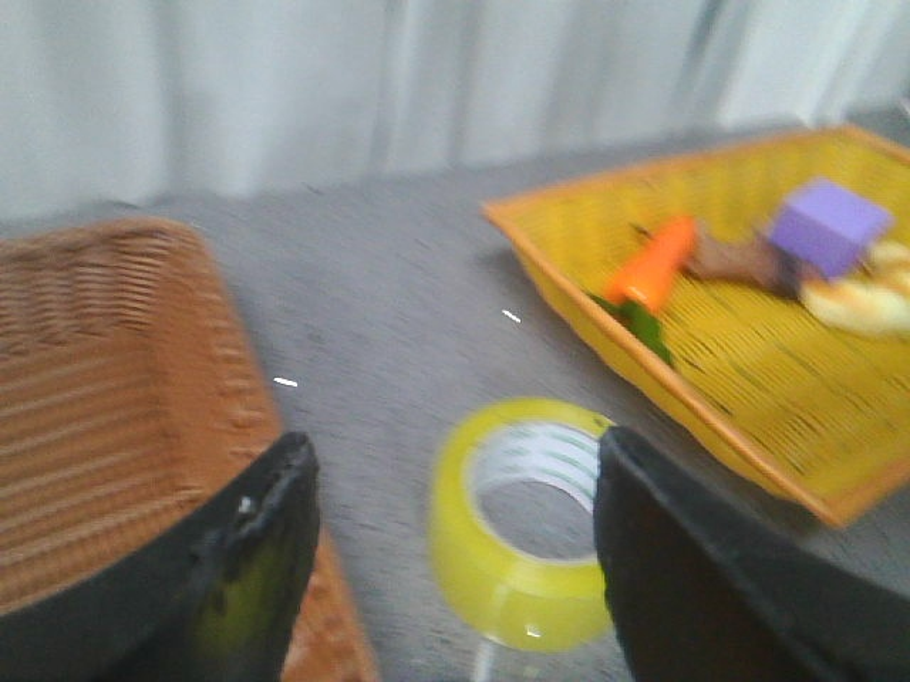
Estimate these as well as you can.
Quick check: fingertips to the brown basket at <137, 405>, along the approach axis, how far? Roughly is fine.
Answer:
Roughly 24 centimetres
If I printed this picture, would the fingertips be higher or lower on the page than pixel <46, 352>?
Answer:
Lower
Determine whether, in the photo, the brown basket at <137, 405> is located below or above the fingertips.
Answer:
Above
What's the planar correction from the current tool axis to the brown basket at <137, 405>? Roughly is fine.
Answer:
Left 16 centimetres and down 11 centimetres
